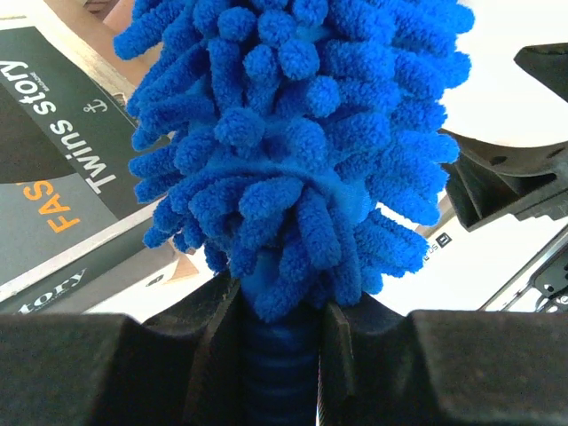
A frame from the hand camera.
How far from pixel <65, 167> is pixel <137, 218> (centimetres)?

around 4.8 centimetres

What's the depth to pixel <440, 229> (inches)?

around 16.1 inches

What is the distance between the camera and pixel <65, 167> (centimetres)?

around 18.8 centimetres

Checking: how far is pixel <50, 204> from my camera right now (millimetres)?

around 175 millimetres

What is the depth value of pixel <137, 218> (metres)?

around 0.190 metres

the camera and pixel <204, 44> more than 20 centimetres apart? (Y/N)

N

